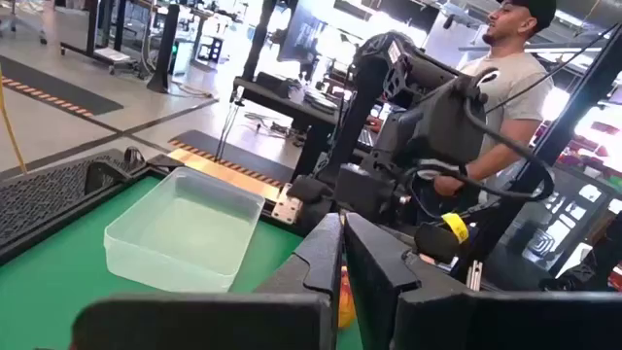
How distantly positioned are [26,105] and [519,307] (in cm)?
316.3

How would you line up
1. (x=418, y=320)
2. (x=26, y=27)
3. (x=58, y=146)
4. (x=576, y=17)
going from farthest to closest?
(x=26, y=27), (x=576, y=17), (x=58, y=146), (x=418, y=320)

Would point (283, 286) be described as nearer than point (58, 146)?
Yes

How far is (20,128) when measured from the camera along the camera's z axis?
6.655ft

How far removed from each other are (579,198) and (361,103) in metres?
2.772

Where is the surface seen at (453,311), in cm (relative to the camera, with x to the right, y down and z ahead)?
(1.7, 1.7, 3.9)

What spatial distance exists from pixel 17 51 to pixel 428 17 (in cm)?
446.4

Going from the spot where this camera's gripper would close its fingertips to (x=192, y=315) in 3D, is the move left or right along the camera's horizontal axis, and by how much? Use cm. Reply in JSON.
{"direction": "left", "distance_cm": 2.4}

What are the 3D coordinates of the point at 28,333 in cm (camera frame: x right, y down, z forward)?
(-30.8, 16.8, 33.7)

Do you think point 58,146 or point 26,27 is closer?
point 58,146

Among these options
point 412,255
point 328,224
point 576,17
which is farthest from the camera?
point 576,17

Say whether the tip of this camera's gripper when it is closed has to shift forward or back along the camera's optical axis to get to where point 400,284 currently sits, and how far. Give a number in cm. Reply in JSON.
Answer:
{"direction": "back", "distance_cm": 4.9}

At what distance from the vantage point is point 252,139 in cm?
331.4

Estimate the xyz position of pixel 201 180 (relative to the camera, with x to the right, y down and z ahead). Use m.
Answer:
(-0.234, 0.005, 0.658)

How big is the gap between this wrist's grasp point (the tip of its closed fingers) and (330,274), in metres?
0.044

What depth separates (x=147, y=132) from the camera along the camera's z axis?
2.594 meters

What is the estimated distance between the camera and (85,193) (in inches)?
22.98

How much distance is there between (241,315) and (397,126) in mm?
336

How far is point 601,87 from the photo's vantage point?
567 millimetres

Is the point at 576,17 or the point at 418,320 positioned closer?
the point at 418,320

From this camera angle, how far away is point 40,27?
137.61 inches

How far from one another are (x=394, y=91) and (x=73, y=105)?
302.9cm

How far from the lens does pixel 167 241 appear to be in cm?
53.0

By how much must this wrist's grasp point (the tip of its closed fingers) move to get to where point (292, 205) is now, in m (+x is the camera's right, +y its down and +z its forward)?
(-0.061, 0.046, 0.639)

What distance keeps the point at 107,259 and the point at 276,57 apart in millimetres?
997

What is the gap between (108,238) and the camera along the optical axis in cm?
40.8

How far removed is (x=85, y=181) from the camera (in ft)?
1.932
